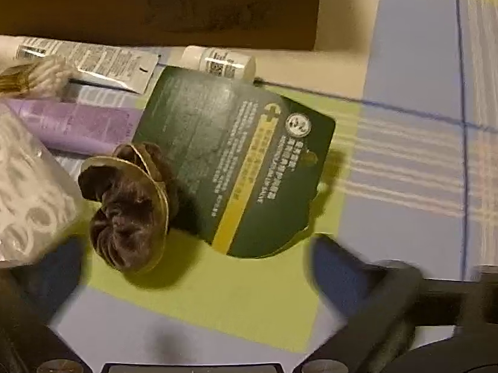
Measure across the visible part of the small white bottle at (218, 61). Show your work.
Actual span: about 5.0 cm
Edges: (183, 53), (254, 70)
Apparent span = sqrt((254 - 183)^2 + (70 - 53)^2) = 73 px
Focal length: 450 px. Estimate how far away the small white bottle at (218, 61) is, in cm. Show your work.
Distance = focal length * actual span / apparent span = 450 * 5.0 / 73 = 30.8 cm
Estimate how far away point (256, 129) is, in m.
0.243
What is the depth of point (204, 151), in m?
0.246
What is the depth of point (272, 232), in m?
0.227
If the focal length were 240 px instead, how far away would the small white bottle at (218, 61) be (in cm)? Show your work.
Distance = focal length * actual span / apparent span = 240 * 5.0 / 73 = 16.4 cm
